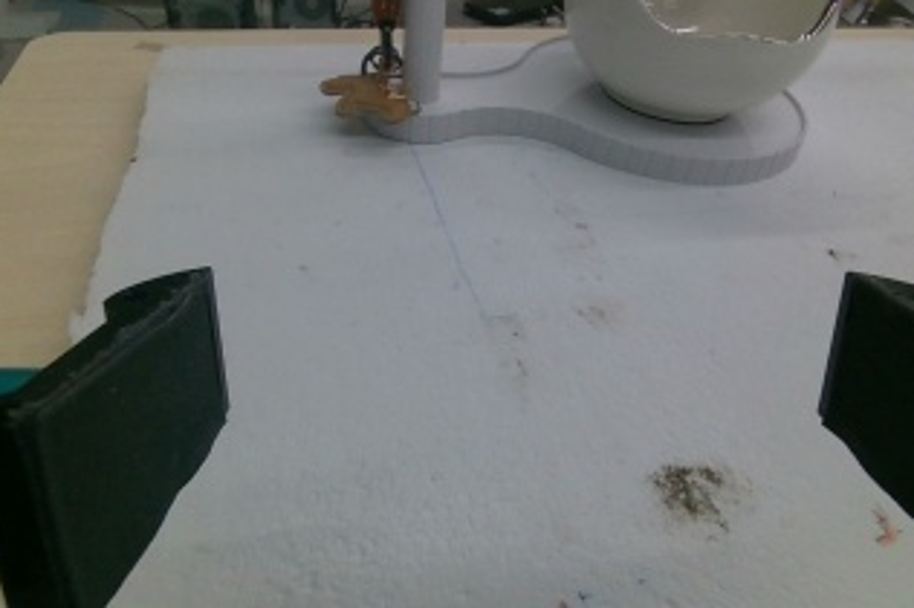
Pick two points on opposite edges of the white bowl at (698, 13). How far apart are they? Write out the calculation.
Real span ≈ 12.6 cm
Edge pixels: (568, 17), (837, 17)
Span in pixels = 837 − 568 = 269 px
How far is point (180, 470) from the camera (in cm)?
7.7
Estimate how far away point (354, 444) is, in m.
0.19
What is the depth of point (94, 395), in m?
0.06
